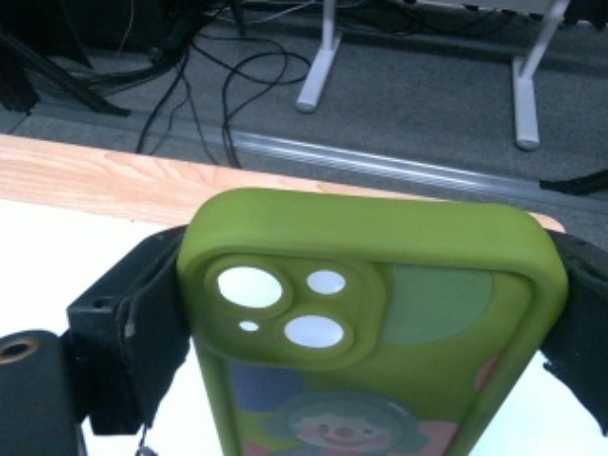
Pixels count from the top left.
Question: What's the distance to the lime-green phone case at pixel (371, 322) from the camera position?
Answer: 3.1 in.

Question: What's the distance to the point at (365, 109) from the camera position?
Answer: 57.5 in.

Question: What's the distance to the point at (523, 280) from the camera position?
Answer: 2.8 in.

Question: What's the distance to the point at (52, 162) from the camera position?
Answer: 17.7 in.

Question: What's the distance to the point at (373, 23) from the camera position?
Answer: 68.8 in.

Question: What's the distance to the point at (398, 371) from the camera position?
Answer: 3.5 in.

